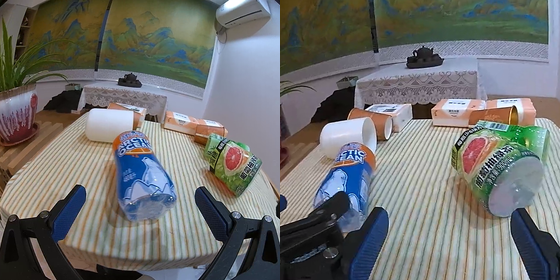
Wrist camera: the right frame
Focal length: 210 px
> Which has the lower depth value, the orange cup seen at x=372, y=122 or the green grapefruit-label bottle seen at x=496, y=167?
The green grapefruit-label bottle.
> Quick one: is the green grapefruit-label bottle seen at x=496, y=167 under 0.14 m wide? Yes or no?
Yes.
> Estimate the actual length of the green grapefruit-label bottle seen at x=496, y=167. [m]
~0.121 m.
